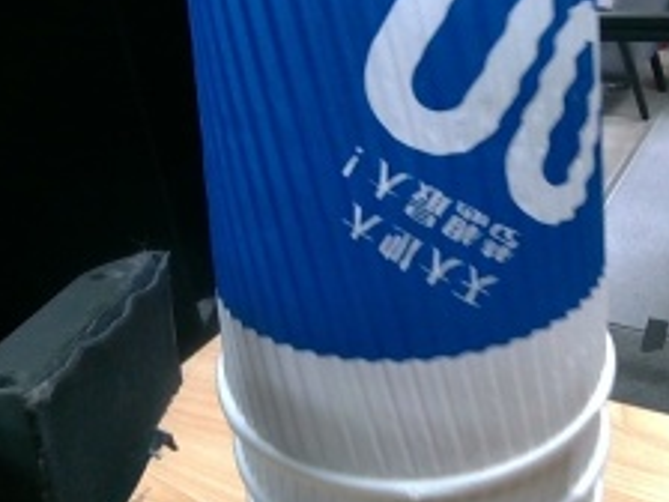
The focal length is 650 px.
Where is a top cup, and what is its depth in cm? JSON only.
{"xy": [398, 147], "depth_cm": 7.0}
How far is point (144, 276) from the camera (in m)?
0.086
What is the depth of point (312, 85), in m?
0.069
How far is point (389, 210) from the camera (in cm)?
7.2
